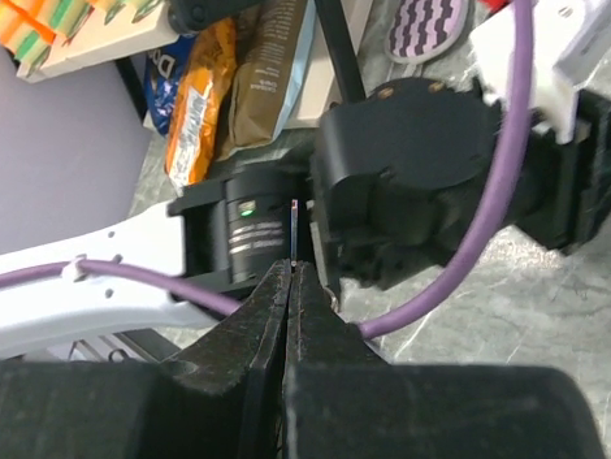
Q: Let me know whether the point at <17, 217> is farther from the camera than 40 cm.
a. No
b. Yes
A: b
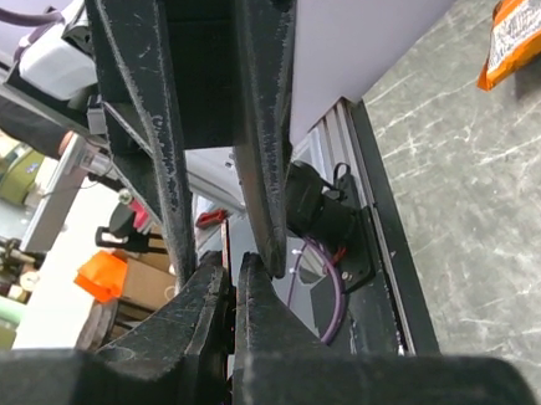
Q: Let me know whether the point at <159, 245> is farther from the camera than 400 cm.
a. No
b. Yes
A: a
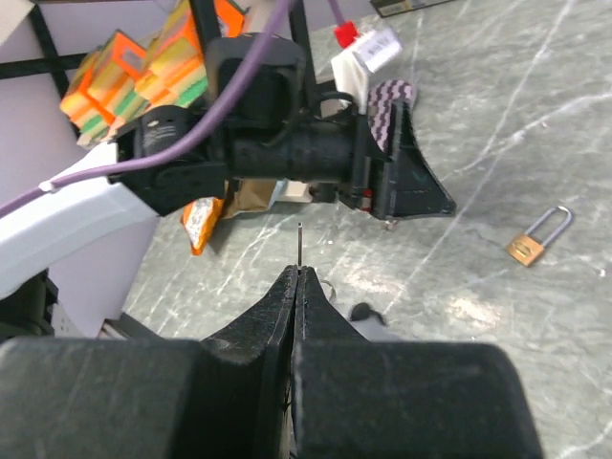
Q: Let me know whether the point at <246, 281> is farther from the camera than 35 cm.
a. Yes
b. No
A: a
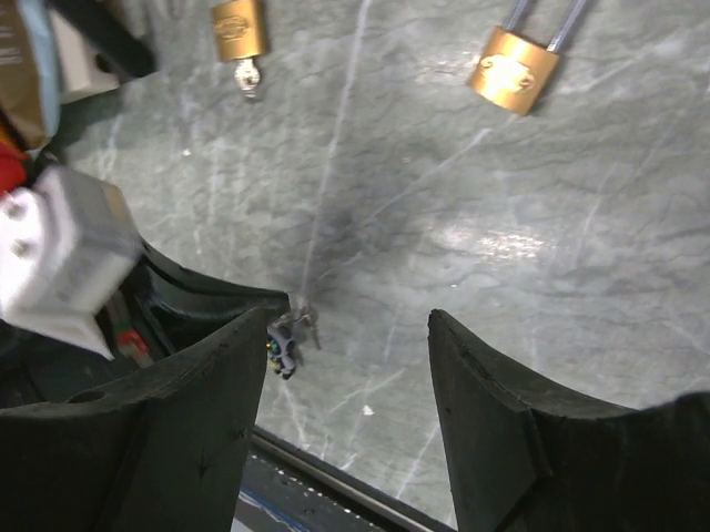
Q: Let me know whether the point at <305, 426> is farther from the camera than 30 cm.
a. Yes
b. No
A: a
